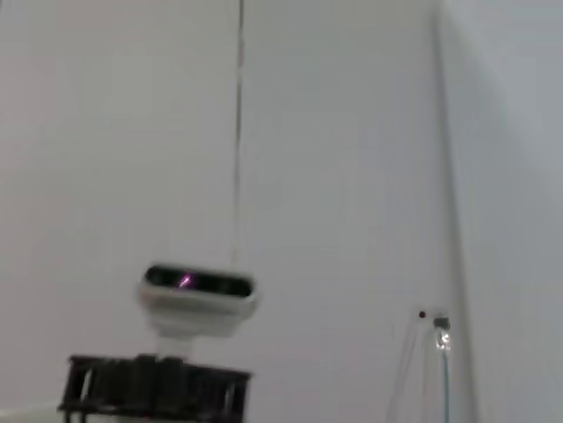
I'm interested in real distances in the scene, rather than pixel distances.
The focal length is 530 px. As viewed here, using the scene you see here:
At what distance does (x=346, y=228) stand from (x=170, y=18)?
0.444 meters

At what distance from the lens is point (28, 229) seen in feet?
2.540

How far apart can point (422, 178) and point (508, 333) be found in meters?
0.269

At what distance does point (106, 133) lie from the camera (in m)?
0.823

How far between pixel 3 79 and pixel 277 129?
42.9 centimetres

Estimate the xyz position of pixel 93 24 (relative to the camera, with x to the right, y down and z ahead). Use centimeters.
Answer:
(-30.9, -30.1, 85.8)

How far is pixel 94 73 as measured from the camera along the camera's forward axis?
84.4 cm

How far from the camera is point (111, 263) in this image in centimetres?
77.6

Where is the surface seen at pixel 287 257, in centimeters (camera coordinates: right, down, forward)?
(0.0, 6.9, 80.9)

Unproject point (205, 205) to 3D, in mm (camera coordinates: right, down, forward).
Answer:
(-125, -11, 813)

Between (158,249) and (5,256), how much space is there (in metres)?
0.211

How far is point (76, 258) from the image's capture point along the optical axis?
30.41 inches

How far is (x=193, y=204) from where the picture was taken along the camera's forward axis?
0.810 metres

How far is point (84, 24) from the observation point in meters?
0.857

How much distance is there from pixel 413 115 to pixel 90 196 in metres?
0.531

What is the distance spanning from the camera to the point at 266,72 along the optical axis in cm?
87.3

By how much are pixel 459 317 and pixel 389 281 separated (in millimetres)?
118

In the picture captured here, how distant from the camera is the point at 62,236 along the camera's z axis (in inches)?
30.60

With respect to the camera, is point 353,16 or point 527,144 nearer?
point 527,144
